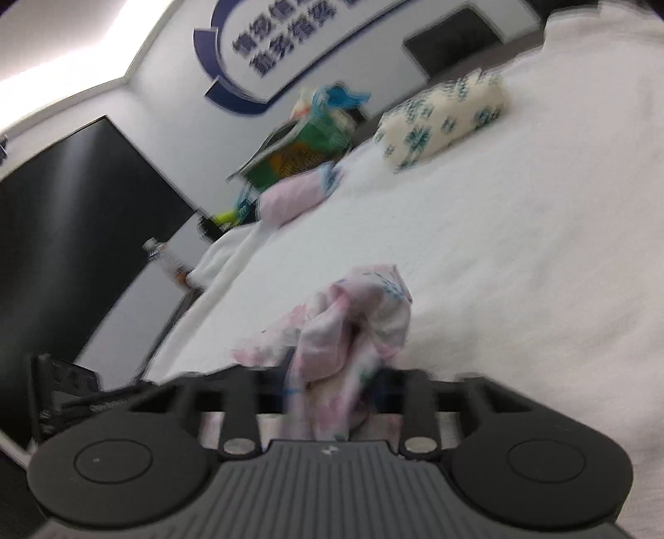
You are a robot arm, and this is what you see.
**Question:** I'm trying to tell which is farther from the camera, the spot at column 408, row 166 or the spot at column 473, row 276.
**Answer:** I think the spot at column 408, row 166.

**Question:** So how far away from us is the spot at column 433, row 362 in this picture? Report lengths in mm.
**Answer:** I'd say 152 millimetres.

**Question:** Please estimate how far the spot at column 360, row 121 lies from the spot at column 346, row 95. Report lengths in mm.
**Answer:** Around 1012 millimetres, point to point.

